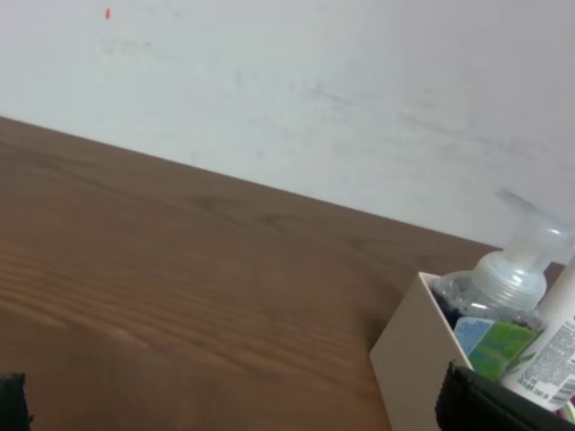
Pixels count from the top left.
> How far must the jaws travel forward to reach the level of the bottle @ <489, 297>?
Roughly 16.7 centimeters.
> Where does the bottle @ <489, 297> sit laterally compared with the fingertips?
Right 17.5 centimeters.
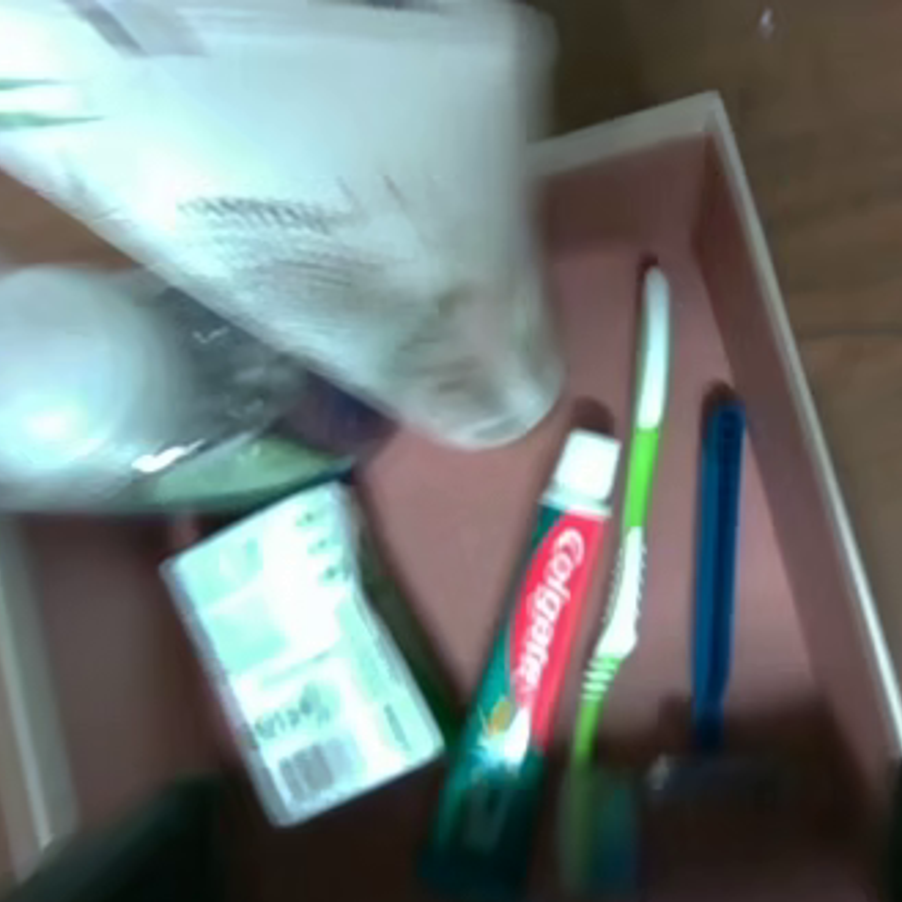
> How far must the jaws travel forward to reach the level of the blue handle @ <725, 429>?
Roughly 18.3 centimeters.
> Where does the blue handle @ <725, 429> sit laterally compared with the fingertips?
Right 5.9 centimeters.
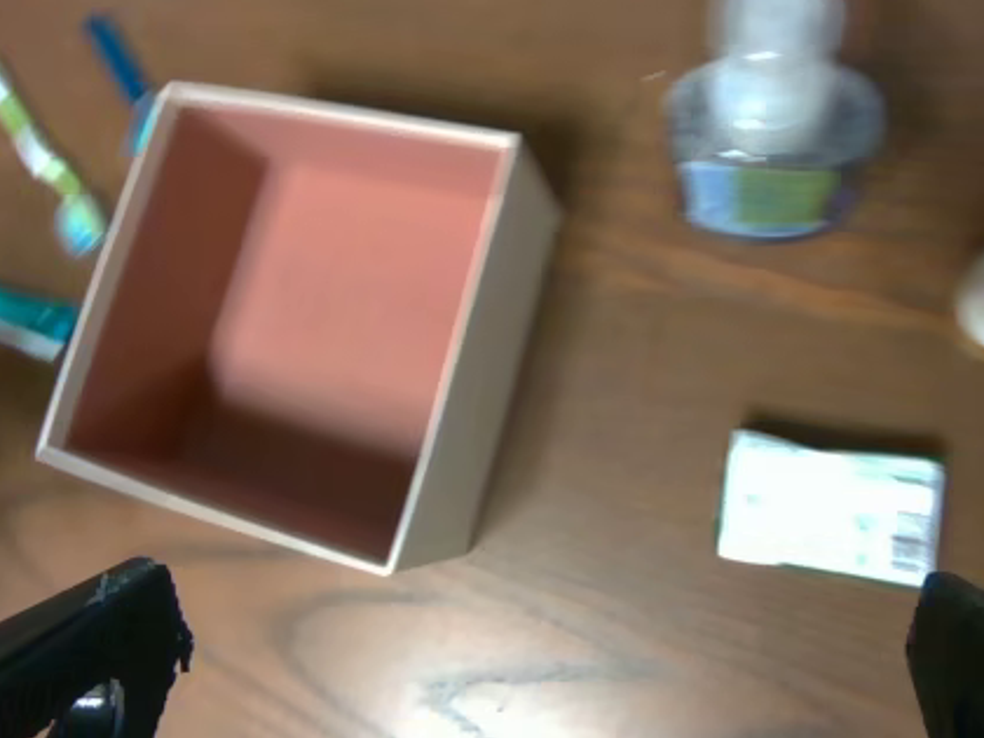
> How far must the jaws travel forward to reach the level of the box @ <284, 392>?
Roughly 31.1 centimeters.
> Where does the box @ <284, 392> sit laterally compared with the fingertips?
Left 14.4 centimeters.
